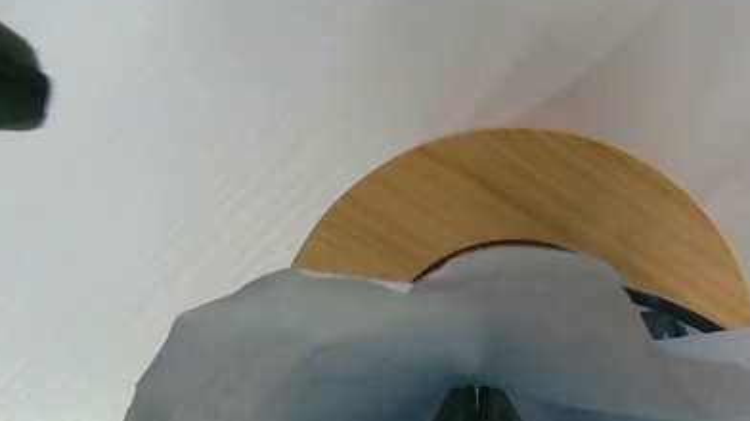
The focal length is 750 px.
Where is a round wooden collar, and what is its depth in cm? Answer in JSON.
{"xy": [460, 192], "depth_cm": 17.2}
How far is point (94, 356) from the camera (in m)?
0.330
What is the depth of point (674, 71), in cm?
29.7
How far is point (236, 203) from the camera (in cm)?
31.2
